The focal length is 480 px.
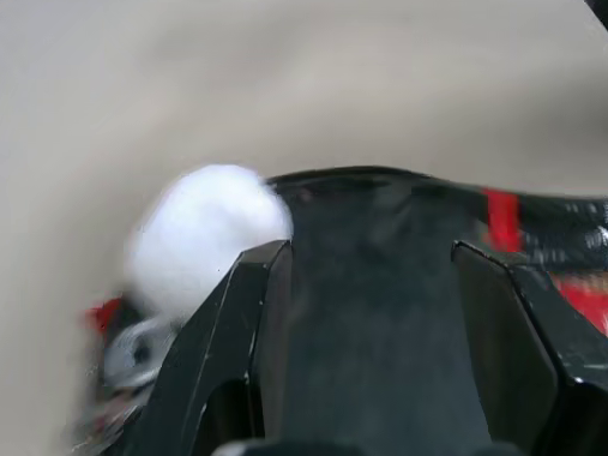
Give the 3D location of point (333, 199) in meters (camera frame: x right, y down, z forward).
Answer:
(0.016, -0.014, 0.241)

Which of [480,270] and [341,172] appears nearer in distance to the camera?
[480,270]

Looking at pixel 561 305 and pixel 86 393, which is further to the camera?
pixel 86 393

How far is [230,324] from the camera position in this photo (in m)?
0.069

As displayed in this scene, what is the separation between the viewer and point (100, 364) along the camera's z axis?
0.623 feet

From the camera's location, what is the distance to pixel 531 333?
66mm

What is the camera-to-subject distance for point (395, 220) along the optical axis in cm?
22.7

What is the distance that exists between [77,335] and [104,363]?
3.7cm

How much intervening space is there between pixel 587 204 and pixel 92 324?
22.4cm

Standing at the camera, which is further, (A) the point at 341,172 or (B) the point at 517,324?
(A) the point at 341,172

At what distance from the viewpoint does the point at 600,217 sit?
0.624ft

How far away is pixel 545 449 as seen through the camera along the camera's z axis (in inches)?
2.54

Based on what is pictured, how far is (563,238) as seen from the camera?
189 millimetres

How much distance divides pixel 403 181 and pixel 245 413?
18.7 cm

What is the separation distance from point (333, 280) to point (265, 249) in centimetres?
12.0

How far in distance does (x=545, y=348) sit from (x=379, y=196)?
6.97 inches

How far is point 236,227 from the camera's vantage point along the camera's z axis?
0.179m

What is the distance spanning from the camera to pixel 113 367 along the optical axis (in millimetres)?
185

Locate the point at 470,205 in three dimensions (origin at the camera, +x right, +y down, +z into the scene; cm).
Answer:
(7.8, -1.0, 21.6)

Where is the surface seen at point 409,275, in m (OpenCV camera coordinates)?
(0.047, 0.021, 0.208)
